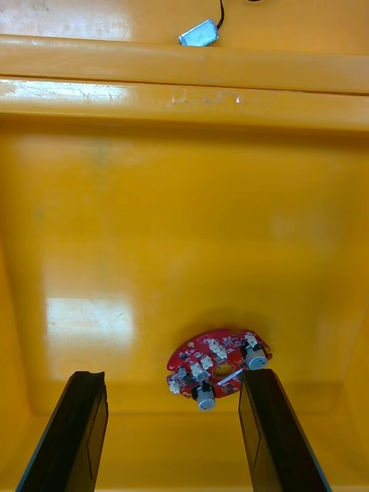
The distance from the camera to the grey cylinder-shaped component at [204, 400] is two hundred fifty-nine millimetres.
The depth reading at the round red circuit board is two hundred fifty-one millimetres.
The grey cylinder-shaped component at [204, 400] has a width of fifteen millimetres.
